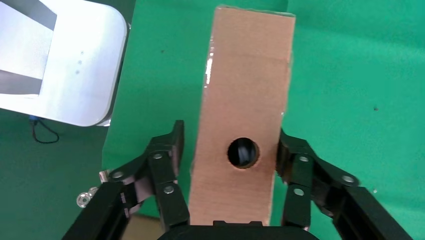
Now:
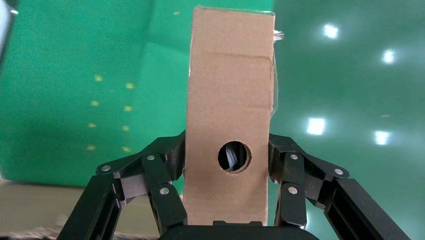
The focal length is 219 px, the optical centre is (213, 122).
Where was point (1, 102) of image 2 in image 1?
[121, 116]
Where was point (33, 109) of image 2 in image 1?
[151, 123]
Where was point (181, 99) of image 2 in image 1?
[338, 102]
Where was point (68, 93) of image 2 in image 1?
[187, 101]
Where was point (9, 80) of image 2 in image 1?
[127, 90]
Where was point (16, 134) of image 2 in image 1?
[135, 153]
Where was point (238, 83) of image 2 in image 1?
moved
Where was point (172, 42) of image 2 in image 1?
[322, 16]
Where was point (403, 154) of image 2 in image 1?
out of view
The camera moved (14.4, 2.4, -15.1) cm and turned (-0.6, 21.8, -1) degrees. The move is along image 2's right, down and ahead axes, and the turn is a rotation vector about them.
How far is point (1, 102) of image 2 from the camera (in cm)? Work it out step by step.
Match in image 1: (121, 116)
Lens distortion: small
With the camera's turn undone = (121, 116) rotated by (0.6, -21.8, 1) degrees = (-3, 109)
Parallax in y = 109 - 102 = 7 px, too small to triangulate
Depth ≈ 45.9 cm
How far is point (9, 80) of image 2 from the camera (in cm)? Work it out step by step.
Match in image 1: (127, 90)
Lens distortion: small
With the camera's turn undone = (127, 90) rotated by (0.6, -21.8, 1) degrees = (8, 76)
Parallax in y = 76 - 80 = -4 px, too small to triangulate
Depth ≈ 46.1 cm
